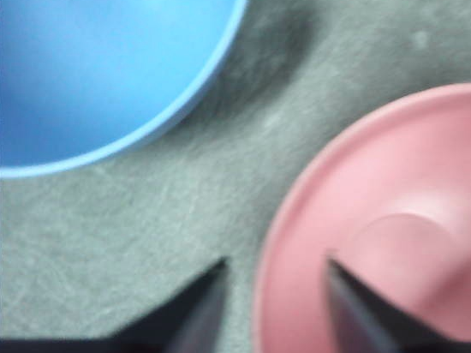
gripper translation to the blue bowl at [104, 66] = 81 mm to the left, 61 mm up, 75 mm forward
